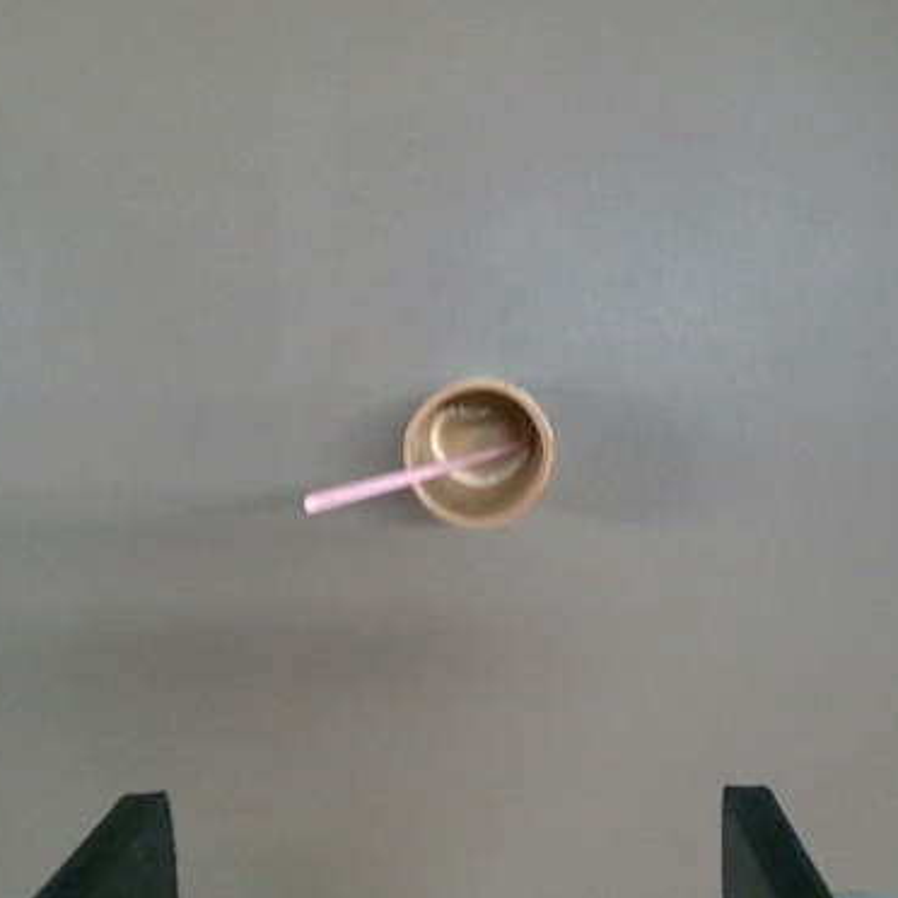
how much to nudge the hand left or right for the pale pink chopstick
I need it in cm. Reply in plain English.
Approximately 8.4 cm left.
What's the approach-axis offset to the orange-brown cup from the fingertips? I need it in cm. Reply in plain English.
Something like 42.4 cm.
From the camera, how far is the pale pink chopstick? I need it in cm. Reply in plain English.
I'd estimate 57.8 cm.
